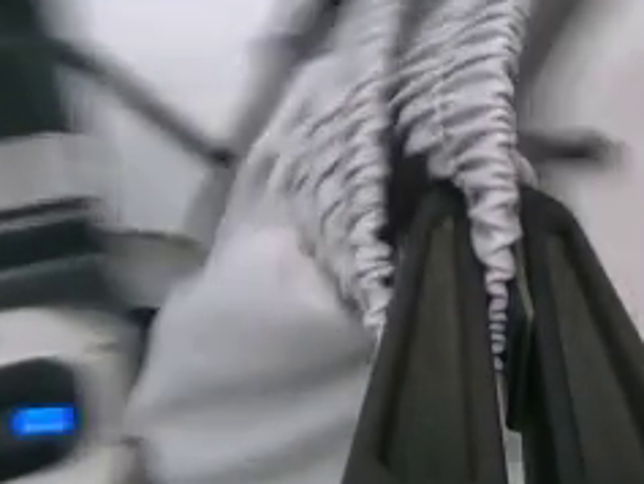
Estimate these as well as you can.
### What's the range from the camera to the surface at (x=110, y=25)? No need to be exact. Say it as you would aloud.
One hundred twenty-four centimetres

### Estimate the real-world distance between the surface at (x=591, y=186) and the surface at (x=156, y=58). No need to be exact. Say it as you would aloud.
Sixty-five centimetres

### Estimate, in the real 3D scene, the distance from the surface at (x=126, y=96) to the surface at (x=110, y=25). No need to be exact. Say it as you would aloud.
Twelve centimetres

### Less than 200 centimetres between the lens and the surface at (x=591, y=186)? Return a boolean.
True

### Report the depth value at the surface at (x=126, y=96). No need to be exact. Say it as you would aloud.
One hundred twenty centimetres

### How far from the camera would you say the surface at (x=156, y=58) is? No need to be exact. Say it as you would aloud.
One hundred twenty-three centimetres

